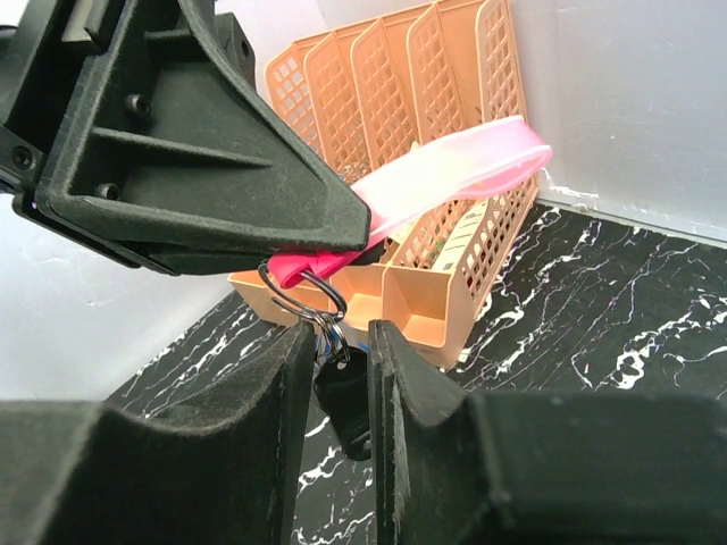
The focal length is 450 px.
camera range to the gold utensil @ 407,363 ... not visible
